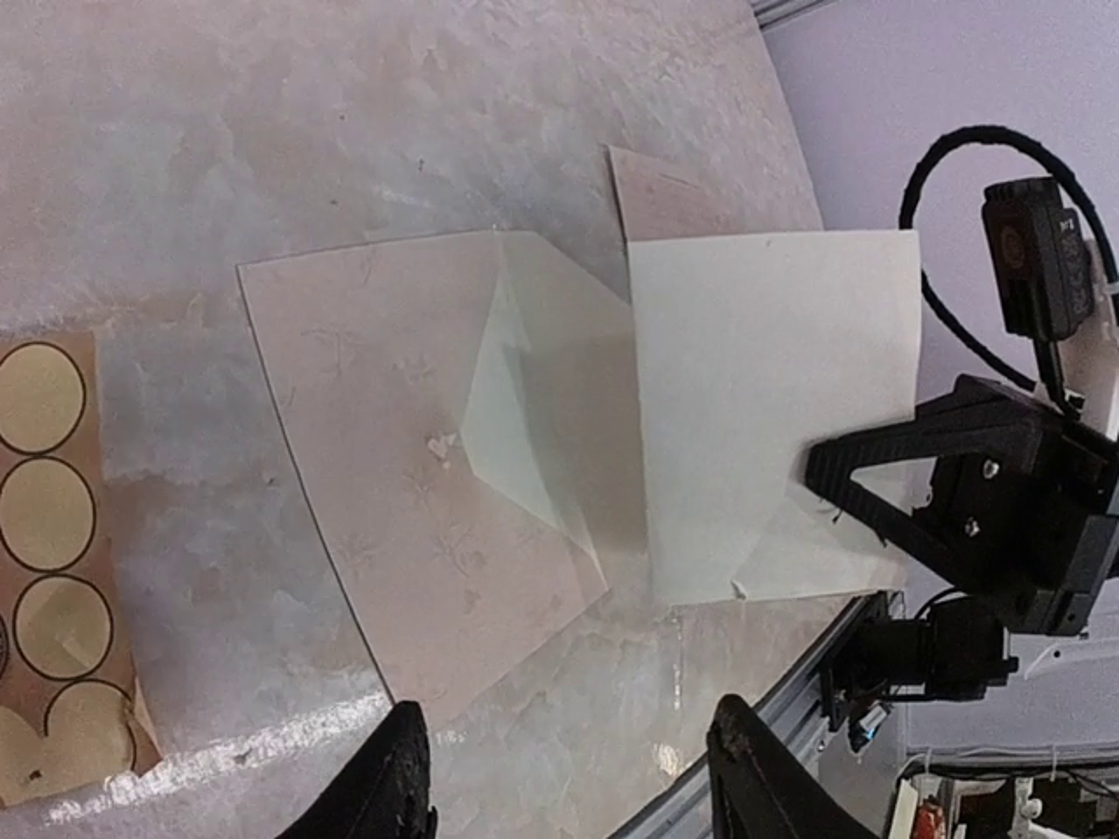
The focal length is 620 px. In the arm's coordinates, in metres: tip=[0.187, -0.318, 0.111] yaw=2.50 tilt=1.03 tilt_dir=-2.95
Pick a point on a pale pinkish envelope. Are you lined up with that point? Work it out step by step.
Pale pinkish envelope: at (437, 362)
Going straight down, the gripper lands at: (304, 655)
Error right in the image ≈ 0.046 m
Error up in the image ≈ 0.099 m
Image right, in the arm's axes = (cos(yaw), sin(yaw)) = (cos(2.50), sin(2.50)) = (-0.801, 0.598)
Image up, in the arm's axes = (-sin(yaw), cos(yaw)) = (-0.598, -0.801)
Move = error right × image right + error up × image up = 0.046 × (-0.801, 0.598) + 0.099 × (-0.598, -0.801) = (-0.096, -0.052) m
Target = tip + move = (0.187, -0.318) + (-0.096, -0.052) = (0.091, -0.370) m
Distance to move = √((-0.096)² + (-0.052)²) = 0.109 m
Lined up (within 0.02 m)? 0.109 ≥ 0.02, so no
